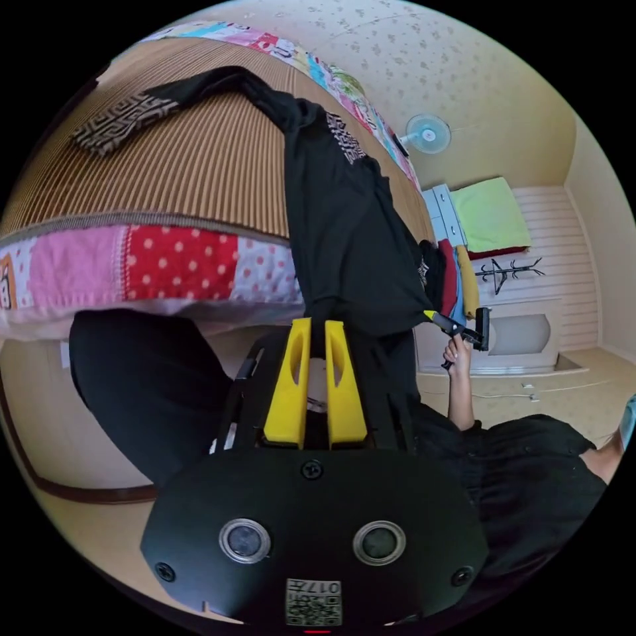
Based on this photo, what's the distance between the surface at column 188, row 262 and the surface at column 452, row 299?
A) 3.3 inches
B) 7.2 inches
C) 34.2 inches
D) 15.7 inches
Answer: C
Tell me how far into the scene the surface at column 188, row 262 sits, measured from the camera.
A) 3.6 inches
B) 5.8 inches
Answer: B
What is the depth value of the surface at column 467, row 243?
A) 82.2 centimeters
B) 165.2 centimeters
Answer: B
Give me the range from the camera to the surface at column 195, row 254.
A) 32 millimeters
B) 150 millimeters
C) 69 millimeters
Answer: B
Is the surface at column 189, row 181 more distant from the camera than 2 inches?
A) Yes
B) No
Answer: A
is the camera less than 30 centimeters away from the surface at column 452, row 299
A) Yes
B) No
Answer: B
